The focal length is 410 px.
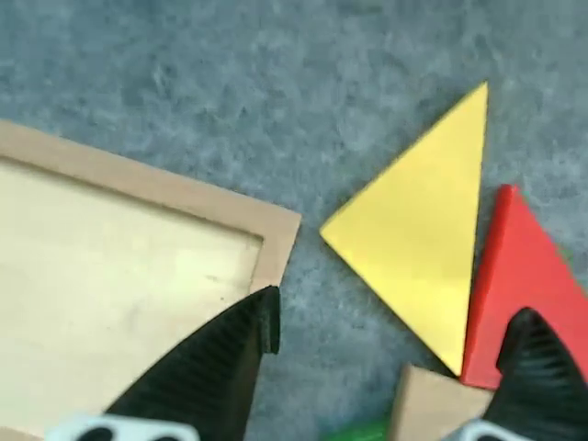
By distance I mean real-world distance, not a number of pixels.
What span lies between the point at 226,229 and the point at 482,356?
0.096 metres

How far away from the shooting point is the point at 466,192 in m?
0.131

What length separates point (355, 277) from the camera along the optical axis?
145mm

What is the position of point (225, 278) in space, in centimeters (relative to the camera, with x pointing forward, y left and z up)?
(14.3, 2.7, -2.0)

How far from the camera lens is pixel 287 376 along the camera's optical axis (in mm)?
152

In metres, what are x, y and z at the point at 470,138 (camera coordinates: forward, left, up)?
(0.129, -0.052, 0.026)

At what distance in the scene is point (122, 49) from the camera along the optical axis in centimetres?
13.5

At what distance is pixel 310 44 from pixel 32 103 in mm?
94

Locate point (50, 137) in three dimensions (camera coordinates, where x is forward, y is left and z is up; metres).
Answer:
(0.130, 0.079, 0.026)

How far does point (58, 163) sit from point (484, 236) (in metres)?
0.141

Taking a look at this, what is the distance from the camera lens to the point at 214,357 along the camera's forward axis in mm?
93

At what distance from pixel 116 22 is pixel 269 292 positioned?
0.326ft

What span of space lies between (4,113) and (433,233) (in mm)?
147

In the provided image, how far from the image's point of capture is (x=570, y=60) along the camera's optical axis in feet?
0.432

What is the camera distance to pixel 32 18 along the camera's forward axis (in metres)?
0.134

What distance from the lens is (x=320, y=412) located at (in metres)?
0.154

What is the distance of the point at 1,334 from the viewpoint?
148 mm
